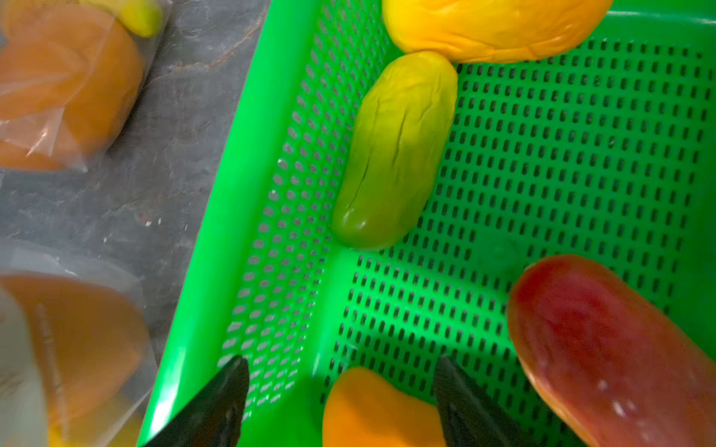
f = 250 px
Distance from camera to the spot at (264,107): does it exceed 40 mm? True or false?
True.
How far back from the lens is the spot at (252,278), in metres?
~0.119 m.
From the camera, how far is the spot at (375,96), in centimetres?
~15.2 cm.
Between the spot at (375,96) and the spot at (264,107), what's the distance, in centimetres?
~7.4 cm.
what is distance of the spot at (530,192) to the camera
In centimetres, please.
~15.9 cm.
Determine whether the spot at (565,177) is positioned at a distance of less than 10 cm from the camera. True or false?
False.
